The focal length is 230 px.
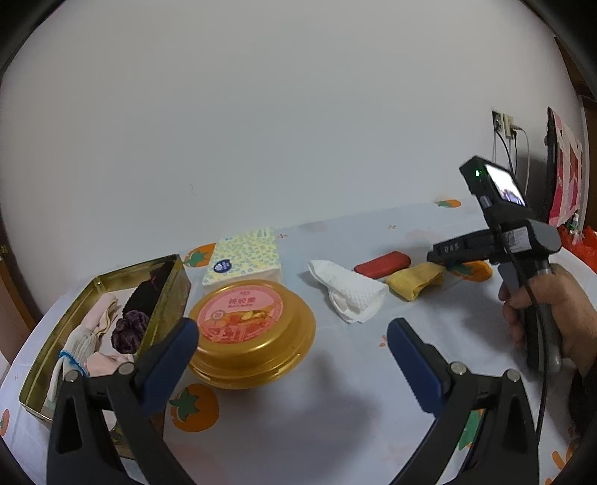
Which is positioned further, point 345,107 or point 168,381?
point 345,107

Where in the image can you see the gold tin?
(45, 358)

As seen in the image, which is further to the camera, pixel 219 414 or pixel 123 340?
pixel 123 340

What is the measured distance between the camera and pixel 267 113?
0.370 m

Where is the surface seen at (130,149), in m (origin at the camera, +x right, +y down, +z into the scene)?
(-0.333, -0.219, 0.347)

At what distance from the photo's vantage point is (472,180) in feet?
0.538

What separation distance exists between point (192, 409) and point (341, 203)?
45.4cm

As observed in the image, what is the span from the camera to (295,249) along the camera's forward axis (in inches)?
15.20

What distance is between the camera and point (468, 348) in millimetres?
151

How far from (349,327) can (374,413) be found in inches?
3.74

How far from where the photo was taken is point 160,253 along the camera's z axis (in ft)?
1.521

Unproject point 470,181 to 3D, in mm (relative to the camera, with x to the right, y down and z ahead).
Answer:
(178, -75, 166)

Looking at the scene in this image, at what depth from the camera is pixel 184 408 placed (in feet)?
0.485

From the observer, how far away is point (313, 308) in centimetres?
24.8

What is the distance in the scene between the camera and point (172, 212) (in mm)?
427

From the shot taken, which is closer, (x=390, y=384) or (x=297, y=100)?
(x=390, y=384)

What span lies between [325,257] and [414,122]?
0.395 meters

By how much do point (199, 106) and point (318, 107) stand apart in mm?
230
